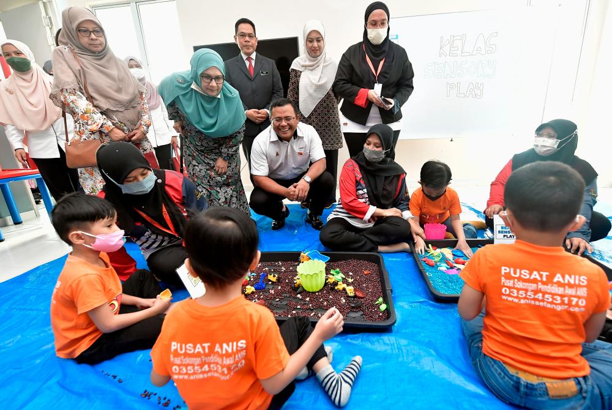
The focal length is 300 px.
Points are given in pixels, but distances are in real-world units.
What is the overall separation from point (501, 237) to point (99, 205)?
218 centimetres

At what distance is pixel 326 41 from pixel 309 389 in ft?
12.9

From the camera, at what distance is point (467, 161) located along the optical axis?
4195mm

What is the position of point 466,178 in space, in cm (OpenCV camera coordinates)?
(230, -38, 426)

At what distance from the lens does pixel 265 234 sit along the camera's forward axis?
9.23 feet

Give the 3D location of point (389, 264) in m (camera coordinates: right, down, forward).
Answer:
(0.59, 0.42, 2.11)

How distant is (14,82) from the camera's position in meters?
2.66

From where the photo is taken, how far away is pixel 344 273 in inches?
75.9

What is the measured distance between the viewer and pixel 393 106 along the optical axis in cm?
265

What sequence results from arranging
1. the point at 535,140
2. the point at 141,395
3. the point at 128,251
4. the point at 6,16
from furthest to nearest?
the point at 6,16
the point at 128,251
the point at 535,140
the point at 141,395

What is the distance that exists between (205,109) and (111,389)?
6.71 ft

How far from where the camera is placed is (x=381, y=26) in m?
2.53

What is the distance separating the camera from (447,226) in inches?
93.8

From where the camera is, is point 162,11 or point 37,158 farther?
point 162,11

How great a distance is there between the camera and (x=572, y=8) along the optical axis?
3.42 meters

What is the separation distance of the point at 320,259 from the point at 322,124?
167 cm

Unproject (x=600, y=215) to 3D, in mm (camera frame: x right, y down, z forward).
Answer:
(2114, 72, 2123)

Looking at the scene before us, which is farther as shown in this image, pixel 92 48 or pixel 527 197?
pixel 92 48

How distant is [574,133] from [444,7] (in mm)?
2460

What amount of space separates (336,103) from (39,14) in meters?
4.22

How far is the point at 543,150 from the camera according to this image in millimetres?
2002

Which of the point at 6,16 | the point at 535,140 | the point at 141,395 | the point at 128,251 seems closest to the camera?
the point at 141,395

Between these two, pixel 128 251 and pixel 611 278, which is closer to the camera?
pixel 611 278
